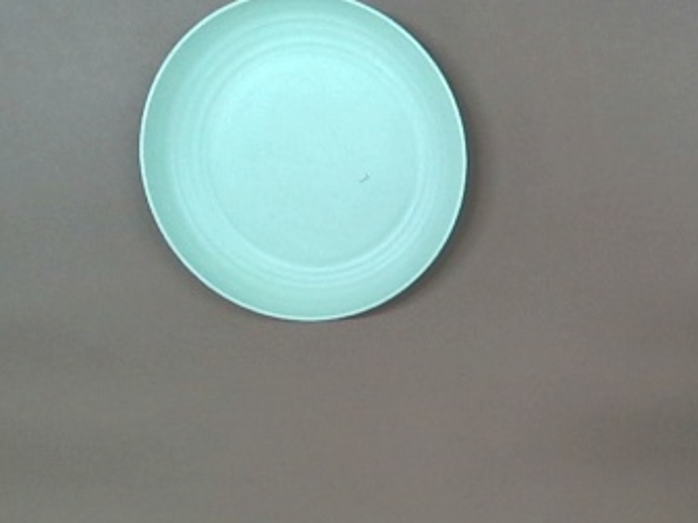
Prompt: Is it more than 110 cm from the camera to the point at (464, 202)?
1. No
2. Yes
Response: 1.

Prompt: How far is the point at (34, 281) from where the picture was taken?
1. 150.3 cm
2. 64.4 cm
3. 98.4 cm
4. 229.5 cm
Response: 2.

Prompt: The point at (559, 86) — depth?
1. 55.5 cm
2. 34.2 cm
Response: 1.

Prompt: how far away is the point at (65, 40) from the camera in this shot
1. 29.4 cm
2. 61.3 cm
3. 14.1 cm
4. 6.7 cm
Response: 2.

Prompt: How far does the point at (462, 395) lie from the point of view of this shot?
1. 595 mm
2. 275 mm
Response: 1.

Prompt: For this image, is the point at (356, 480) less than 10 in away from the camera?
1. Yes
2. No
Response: 2.

